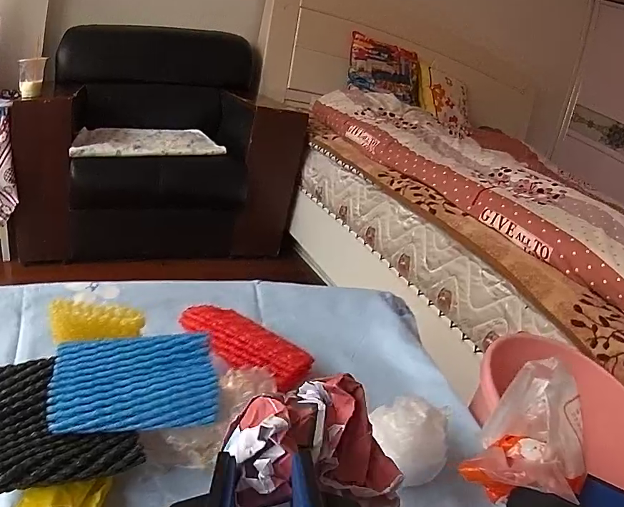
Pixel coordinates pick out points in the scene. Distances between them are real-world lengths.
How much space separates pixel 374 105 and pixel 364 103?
1.60 inches

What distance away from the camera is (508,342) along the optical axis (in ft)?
1.333

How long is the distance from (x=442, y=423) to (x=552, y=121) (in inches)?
130.23

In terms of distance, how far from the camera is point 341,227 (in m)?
1.312

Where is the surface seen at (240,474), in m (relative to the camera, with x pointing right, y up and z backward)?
(-0.020, -0.064, -0.115)

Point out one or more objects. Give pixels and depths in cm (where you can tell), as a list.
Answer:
- blue foam net (134, 388)
- white plastic ball (409, 435): 24.3 cm
- pink bucket (620, 420): 37.4 cm
- bed (555, 270): 74.2 cm

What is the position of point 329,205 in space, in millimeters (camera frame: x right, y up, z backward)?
(54, 149, -1360)

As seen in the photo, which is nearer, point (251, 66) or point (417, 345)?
point (417, 345)

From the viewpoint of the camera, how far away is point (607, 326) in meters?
0.614

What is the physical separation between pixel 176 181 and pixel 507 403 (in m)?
1.261

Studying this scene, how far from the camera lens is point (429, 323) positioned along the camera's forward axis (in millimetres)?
968

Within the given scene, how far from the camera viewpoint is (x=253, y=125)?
135.3cm

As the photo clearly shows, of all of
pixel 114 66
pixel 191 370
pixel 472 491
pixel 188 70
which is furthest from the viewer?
pixel 188 70

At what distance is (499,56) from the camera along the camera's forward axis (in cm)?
238.1

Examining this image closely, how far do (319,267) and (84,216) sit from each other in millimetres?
756

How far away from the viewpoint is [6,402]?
7.39 inches

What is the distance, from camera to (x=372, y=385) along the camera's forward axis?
0.349m

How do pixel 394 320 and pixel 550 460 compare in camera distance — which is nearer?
pixel 550 460
